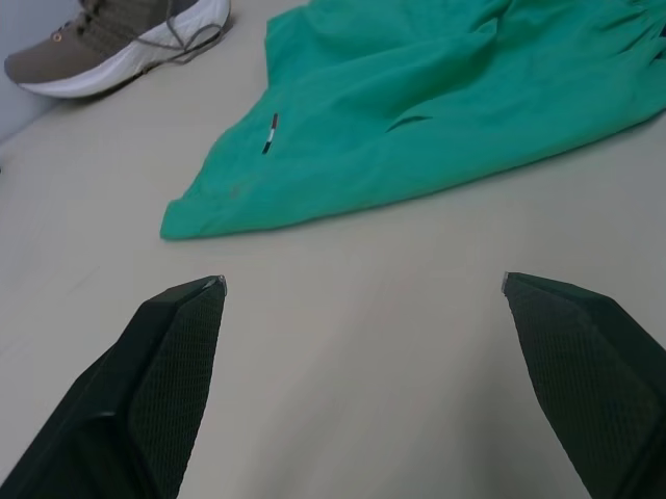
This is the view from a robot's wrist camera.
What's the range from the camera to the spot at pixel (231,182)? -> 27.3cm
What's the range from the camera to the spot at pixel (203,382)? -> 8.6cm
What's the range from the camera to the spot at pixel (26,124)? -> 55.2cm
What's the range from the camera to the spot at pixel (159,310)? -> 7.5cm
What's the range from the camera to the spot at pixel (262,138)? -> 29.6cm
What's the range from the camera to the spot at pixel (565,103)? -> 21.2cm
